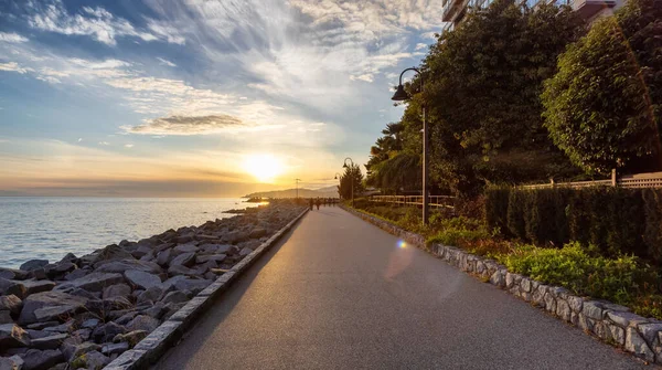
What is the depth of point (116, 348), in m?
4.729
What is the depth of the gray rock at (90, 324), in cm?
640.2
